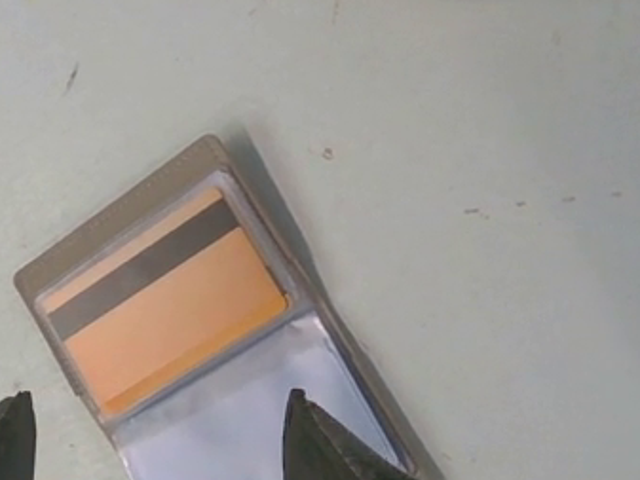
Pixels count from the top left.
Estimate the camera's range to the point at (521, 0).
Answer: 12.5 inches.
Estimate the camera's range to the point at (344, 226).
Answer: 12.5 inches.
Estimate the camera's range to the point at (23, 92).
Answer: 13.7 inches.
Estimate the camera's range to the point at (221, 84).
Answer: 13.1 inches.
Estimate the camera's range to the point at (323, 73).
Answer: 12.8 inches.
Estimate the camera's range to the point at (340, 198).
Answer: 12.5 inches.
